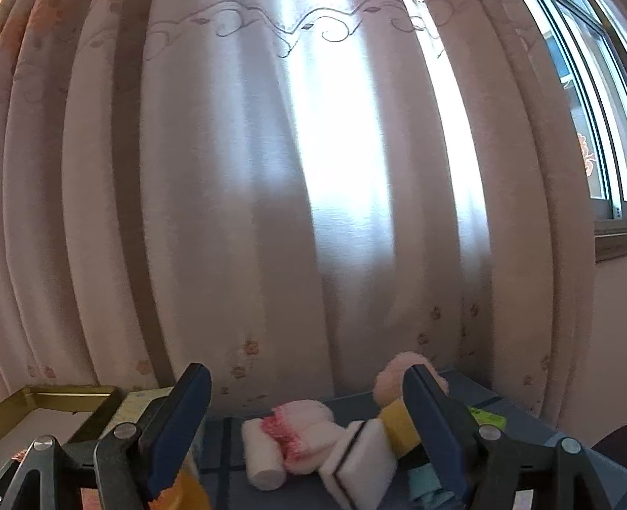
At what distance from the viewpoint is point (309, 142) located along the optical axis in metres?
0.342

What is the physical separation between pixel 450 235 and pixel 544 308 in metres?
0.148

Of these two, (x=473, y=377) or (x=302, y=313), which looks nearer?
(x=302, y=313)

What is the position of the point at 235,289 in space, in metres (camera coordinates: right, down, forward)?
(-0.083, 0.037, 0.327)

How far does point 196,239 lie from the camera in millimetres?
315

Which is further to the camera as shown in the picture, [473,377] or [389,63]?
[473,377]

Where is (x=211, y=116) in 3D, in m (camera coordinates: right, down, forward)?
(-0.107, -0.151, 0.302)

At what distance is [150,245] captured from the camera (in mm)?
309

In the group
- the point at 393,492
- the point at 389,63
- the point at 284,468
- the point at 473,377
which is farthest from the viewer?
the point at 473,377

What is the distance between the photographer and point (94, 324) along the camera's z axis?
0.967 ft

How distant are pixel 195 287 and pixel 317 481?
0.752 feet

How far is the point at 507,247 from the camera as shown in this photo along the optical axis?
0.950 ft

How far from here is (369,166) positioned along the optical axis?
13.84 inches

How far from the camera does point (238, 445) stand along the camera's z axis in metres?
0.271

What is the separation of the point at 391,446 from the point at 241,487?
13.2 cm

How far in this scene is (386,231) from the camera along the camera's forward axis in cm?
36.0

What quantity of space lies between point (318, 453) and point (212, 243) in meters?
0.227

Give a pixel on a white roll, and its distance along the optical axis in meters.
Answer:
[262,458], 0.217 meters
